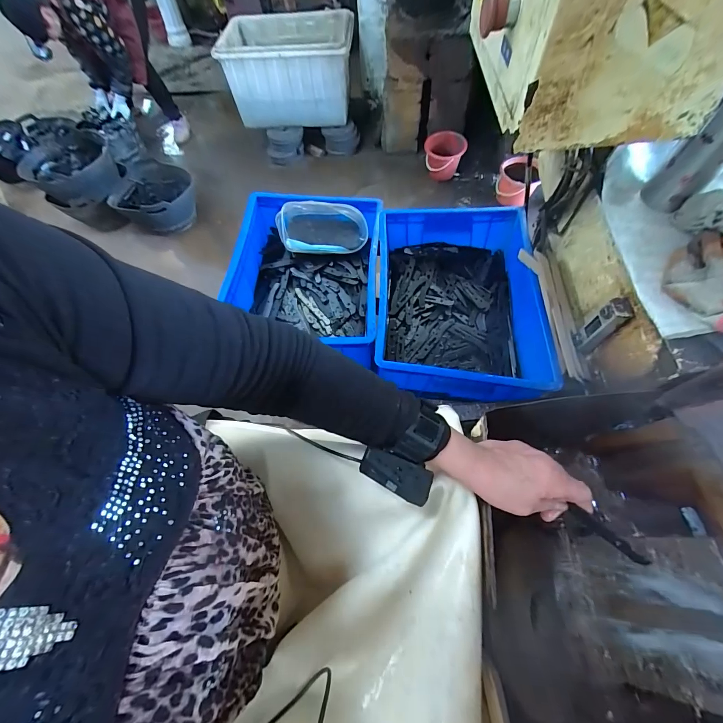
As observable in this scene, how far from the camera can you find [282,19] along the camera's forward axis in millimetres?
1550

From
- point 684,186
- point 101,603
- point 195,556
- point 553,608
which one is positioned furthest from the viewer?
point 684,186

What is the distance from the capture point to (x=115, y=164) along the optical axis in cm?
174.1

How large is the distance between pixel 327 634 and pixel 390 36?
220.2 centimetres

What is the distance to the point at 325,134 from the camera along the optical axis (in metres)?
1.994

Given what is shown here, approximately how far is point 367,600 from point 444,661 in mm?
89

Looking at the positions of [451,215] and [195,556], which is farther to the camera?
[451,215]

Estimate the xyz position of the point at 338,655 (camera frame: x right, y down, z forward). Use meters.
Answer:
(-0.022, 0.282, 0.320)

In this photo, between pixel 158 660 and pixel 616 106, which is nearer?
pixel 158 660

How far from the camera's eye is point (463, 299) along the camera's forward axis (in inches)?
28.65

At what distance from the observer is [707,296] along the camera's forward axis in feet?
1.297

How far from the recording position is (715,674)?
325 mm

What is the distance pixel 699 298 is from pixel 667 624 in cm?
36.4

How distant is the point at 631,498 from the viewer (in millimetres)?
509

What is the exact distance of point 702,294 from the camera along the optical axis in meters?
0.399

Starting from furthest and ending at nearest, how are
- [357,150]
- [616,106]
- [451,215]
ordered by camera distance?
[357,150]
[451,215]
[616,106]

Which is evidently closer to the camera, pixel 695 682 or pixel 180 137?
pixel 695 682

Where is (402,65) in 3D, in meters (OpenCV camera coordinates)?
(0.198, -1.424, 1.605)

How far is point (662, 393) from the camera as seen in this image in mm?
442

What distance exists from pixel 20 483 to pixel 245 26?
2376 mm

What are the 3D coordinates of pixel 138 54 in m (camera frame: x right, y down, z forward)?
(-1.269, -1.748, 1.899)

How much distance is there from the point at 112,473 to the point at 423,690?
331 millimetres

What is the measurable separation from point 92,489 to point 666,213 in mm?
733
